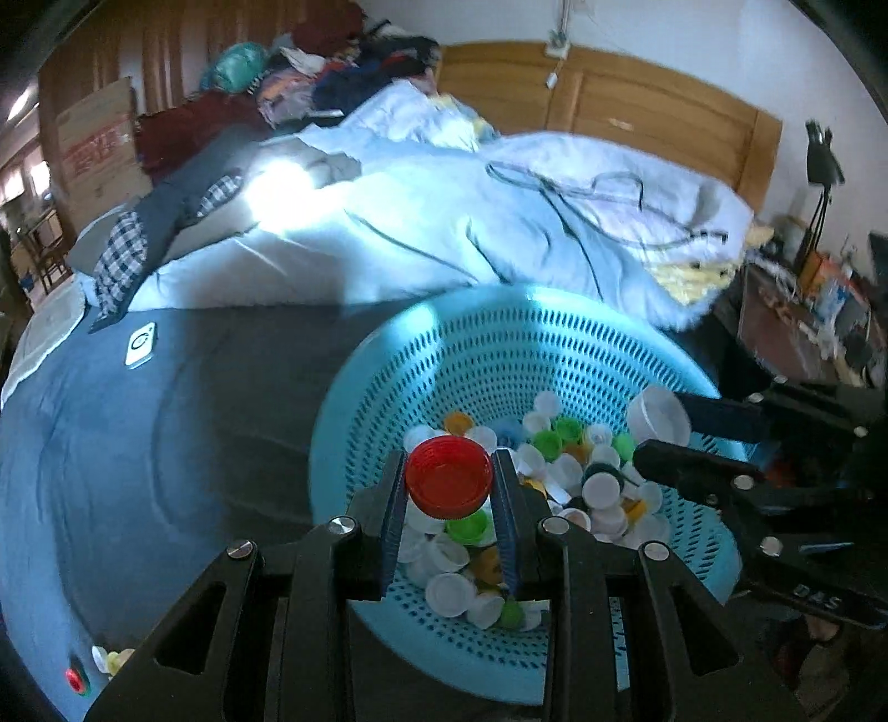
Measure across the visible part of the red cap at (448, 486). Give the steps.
Physical size: about 3.0 cm
Opposite edges: (448, 433), (448, 520)
Size in the image = 520 - 433 = 87 px
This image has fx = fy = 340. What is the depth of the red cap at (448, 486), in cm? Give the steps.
Depth = focal length * physical size / size in the image = 340 * 3.0 / 87 = 11.7 cm
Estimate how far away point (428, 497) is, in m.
0.108
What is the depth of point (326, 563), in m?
0.064
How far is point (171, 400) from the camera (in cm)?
35.3
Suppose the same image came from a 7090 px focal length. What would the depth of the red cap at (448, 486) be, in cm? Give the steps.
Depth = focal length * physical size / size in the image = 7090 * 3.0 / 87 = 244.5 cm
